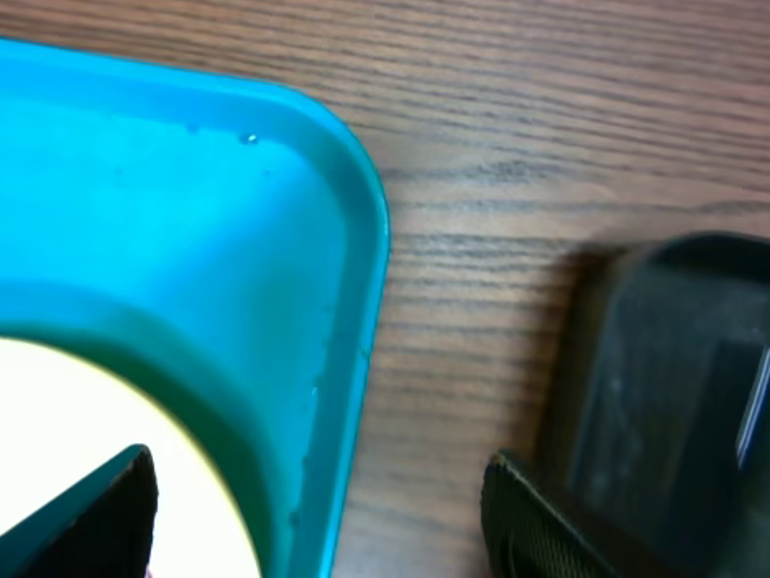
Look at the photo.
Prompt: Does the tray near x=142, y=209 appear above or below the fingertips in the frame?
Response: above

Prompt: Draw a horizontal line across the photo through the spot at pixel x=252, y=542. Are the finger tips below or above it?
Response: above

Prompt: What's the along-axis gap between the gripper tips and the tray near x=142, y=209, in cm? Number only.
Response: 10.6

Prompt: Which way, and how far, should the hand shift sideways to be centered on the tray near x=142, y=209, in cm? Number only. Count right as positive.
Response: -6.1

